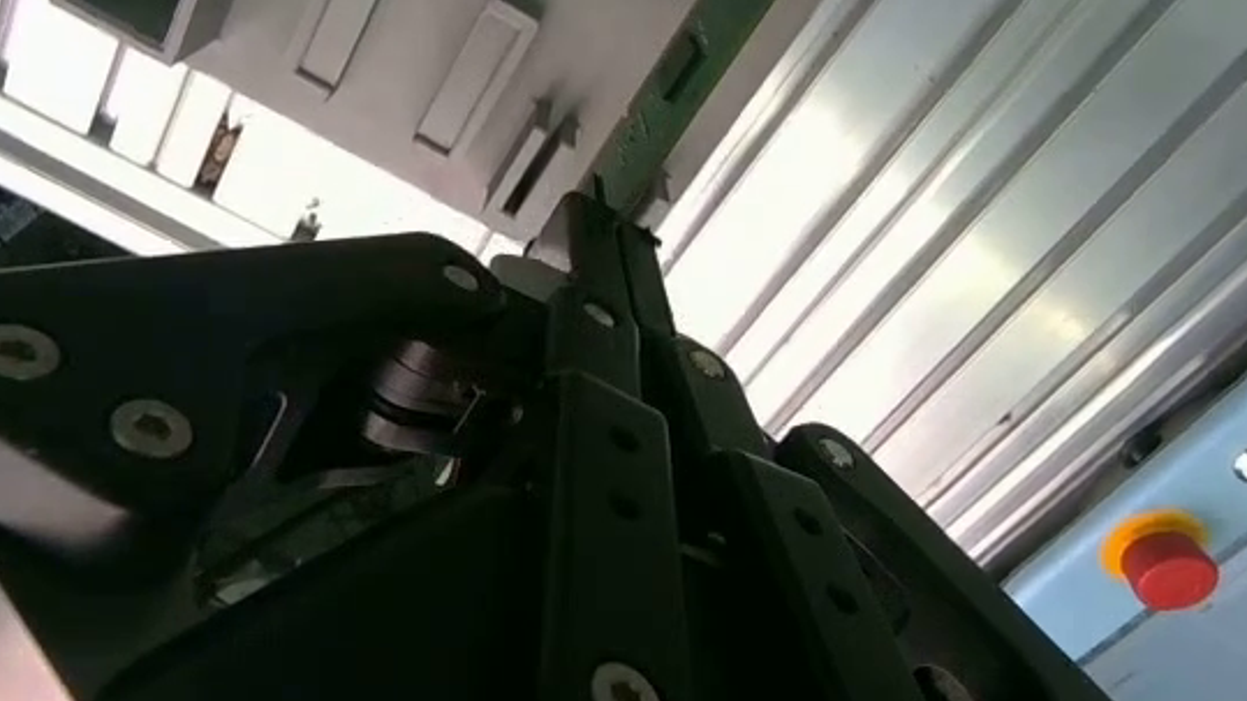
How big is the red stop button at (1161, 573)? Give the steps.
Actual span: about 3.5 cm
Edge pixels: (1141, 515), (1174, 609)
Span in the image = sqrt((1174 - 1141)^2 + (609 - 515)^2) = 100 px
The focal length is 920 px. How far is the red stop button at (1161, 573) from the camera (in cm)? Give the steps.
Depth = focal length * actual span / span in the image = 920 * 3.5 / 100 = 32.2 cm
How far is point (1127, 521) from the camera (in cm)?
34.7
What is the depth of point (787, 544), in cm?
8.9
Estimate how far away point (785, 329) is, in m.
0.35
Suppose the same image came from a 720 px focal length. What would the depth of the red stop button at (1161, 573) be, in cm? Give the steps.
Depth = focal length * actual span / span in the image = 720 * 3.5 / 100 = 25.2 cm
